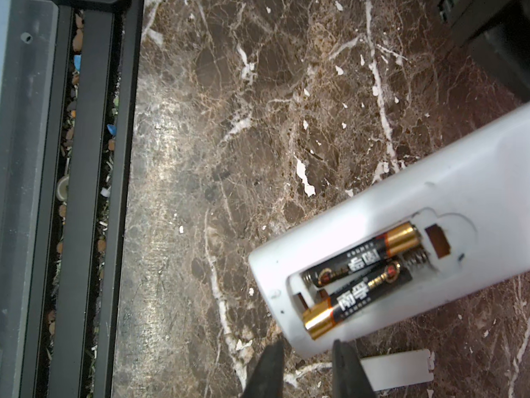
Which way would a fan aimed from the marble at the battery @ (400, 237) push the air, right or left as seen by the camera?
right
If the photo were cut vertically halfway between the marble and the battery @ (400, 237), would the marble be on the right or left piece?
left
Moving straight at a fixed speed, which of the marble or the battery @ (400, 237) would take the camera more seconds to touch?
the marble
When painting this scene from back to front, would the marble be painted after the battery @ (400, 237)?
no
